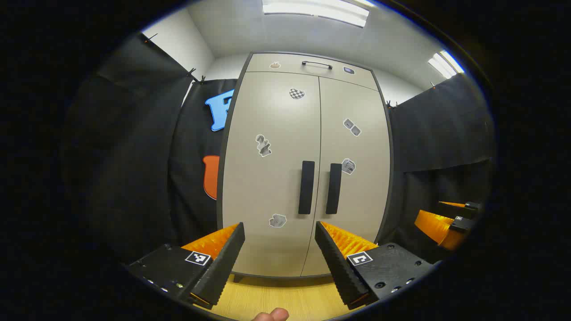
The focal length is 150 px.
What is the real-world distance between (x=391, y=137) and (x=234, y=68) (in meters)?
1.164

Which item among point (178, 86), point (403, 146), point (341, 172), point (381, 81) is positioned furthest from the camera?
point (381, 81)

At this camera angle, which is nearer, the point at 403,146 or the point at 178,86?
the point at 178,86

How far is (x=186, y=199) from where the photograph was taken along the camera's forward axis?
2.139 feet

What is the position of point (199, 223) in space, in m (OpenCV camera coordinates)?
(-0.501, 0.405, 0.659)

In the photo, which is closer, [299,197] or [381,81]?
[299,197]

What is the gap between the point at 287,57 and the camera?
1.230ft

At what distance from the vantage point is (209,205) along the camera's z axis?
2.265 ft

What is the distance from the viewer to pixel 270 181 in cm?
34.1

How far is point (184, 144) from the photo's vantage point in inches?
27.07

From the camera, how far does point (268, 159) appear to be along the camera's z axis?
0.344m

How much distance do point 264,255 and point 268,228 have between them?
0.368ft

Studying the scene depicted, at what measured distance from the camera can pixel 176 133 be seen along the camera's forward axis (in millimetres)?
672

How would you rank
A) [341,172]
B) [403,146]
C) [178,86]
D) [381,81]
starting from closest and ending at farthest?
[341,172] < [178,86] < [403,146] < [381,81]

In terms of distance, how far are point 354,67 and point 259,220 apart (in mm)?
673

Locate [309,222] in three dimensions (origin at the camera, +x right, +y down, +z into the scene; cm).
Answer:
(6.4, 17.5, 33.7)

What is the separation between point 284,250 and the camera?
329mm

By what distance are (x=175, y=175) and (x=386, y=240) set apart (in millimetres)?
1741

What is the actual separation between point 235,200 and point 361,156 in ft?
1.172

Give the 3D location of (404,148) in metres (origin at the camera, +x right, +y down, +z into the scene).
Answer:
(0.972, -0.136, 0.854)

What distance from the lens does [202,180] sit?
2.309 ft

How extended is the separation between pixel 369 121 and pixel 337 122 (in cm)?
11.4
